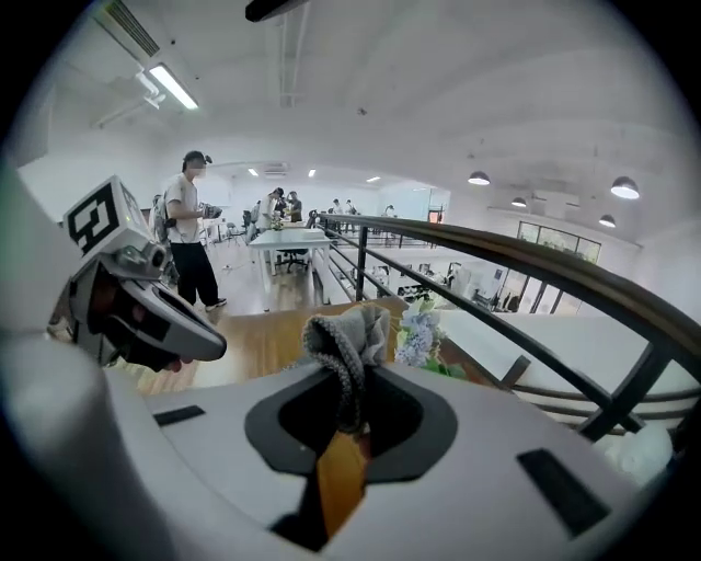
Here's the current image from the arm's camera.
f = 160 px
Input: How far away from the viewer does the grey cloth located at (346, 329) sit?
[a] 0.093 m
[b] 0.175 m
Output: a
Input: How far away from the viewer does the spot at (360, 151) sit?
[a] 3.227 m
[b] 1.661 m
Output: a
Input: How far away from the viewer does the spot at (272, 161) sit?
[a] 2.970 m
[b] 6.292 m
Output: a
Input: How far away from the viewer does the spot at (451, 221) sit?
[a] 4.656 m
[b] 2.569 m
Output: a
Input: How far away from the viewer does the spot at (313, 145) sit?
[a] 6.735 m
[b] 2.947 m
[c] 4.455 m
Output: b
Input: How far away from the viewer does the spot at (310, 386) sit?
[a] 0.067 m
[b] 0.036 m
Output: a
